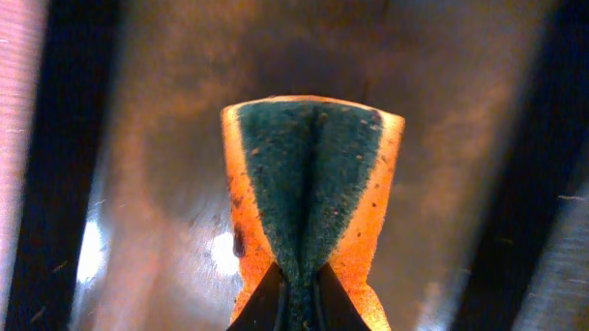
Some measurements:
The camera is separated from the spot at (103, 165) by 14 centimetres.
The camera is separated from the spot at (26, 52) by 14 centimetres.
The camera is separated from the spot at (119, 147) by 14 centimetres.
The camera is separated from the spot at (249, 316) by 6 centimetres.
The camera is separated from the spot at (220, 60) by 14 centimetres.
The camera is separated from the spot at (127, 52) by 13 centimetres.
